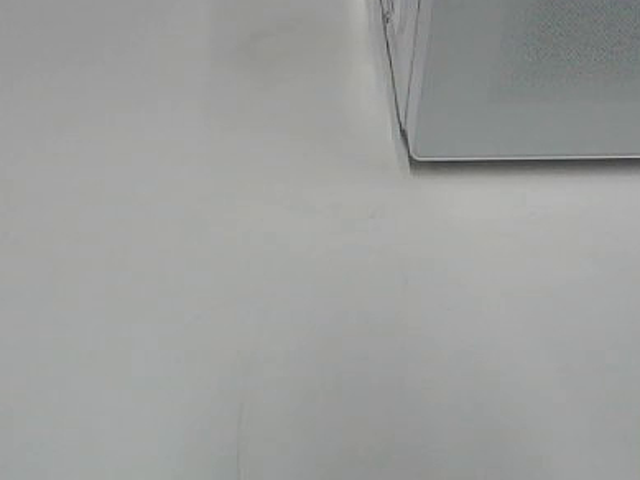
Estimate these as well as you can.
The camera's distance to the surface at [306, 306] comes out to 465 millimetres.
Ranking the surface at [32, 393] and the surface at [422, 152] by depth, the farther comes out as the surface at [422, 152].
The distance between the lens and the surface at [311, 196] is 530 millimetres.
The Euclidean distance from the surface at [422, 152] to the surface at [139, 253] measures 192 millimetres.
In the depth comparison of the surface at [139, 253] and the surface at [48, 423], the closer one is the surface at [48, 423].
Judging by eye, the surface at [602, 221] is 516 millimetres from the camera.
